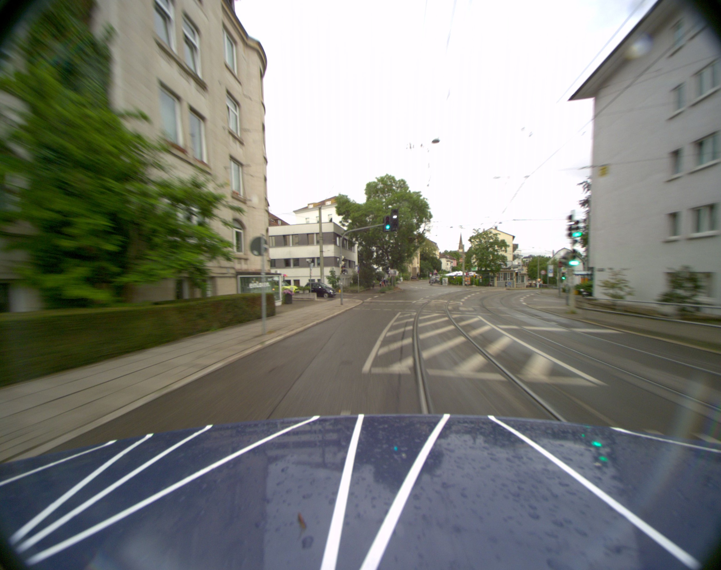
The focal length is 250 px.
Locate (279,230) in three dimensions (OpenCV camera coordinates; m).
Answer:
(-11.96, -8.26, 36.80)

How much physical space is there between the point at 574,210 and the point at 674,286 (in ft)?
15.9

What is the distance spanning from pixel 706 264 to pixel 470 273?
4538 centimetres

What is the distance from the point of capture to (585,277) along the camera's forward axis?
3552cm

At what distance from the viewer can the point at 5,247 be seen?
6.23 m

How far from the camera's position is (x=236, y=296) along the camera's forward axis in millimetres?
11840

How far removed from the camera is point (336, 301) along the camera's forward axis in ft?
74.2

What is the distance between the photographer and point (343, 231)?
39.6 meters

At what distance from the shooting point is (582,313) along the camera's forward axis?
12171mm

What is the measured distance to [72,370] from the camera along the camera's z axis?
14.9ft

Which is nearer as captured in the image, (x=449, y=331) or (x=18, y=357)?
(x=18, y=357)

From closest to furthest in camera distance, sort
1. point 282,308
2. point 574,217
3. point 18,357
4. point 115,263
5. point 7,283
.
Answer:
point 18,357
point 7,283
point 115,263
point 574,217
point 282,308

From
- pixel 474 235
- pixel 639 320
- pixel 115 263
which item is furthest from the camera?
pixel 474 235

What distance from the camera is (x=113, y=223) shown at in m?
6.59

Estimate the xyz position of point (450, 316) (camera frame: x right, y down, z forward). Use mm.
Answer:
(4077, 1322, 11654)

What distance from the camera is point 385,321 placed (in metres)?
10.5

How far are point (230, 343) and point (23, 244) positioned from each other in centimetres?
575

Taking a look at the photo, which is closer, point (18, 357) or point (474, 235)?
point (18, 357)

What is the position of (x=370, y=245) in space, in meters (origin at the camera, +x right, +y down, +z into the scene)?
(1.21, -5.79, 34.81)

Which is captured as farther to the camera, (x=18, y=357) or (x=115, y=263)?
(x=115, y=263)

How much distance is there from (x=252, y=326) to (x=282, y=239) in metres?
29.5

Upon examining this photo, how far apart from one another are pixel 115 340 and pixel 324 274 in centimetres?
2691

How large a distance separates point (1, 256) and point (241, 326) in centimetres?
562
